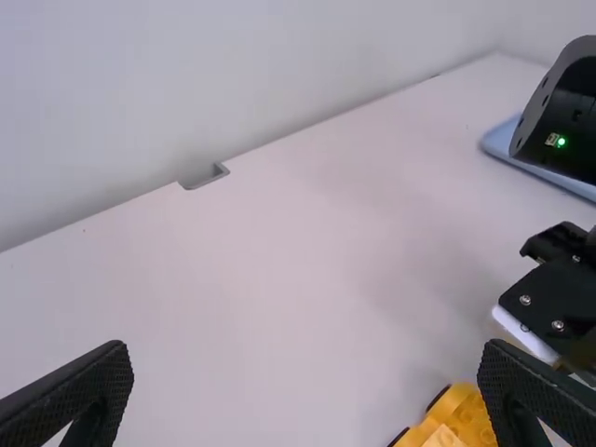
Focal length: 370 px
[INFO] dist point 316,341 to point 23,40 (mm): 379
[INFO] measured depth of point 23,40 (mm): 328
[INFO] farthest of point 468,169 and point 133,116: point 468,169
[INFO] range point 468,169 to point 93,47 (mm): 481
[INFO] more remote of point 224,38 and point 316,341: point 224,38
[INFO] point-to-point distance point 224,38–point 133,116 (mm): 147
[INFO] point 255,327 depth (from camera) (mm): 328
